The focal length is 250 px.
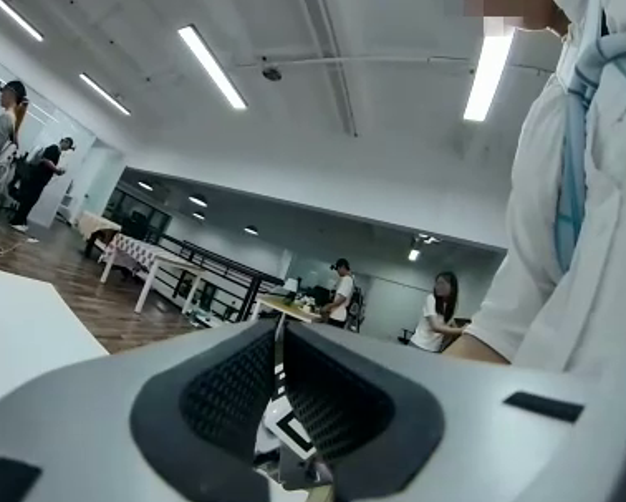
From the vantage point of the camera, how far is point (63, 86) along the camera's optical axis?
2830 millimetres

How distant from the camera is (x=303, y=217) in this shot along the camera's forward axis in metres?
5.170

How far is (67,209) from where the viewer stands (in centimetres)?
427.4

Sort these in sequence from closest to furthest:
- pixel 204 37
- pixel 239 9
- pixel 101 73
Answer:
1. pixel 239 9
2. pixel 204 37
3. pixel 101 73

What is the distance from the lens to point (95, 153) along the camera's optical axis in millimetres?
4364

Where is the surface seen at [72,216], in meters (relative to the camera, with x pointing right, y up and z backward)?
(-5.609, 0.579, -4.282)

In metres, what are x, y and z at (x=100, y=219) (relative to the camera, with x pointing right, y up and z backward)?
(-3.684, 0.412, -3.435)

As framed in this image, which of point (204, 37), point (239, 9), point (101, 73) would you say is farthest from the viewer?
point (101, 73)

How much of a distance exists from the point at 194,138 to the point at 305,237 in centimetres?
313.4

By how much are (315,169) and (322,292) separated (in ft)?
6.634

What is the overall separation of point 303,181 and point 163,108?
381.3 centimetres

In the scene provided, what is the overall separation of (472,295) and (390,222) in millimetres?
2877

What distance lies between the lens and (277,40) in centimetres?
229.9

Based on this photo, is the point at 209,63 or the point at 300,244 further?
the point at 300,244

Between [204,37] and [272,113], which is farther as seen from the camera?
[272,113]

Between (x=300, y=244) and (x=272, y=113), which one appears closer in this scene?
(x=272, y=113)

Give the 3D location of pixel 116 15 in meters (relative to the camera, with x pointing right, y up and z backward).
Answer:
(-2.902, 3.449, -2.013)

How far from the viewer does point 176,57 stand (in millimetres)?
2845

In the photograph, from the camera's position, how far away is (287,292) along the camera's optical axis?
3839 mm

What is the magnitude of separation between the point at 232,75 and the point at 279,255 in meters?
3.522

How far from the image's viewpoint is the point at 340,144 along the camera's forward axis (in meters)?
3.580

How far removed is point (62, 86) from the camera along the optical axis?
2.801 meters

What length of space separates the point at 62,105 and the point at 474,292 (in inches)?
357.98
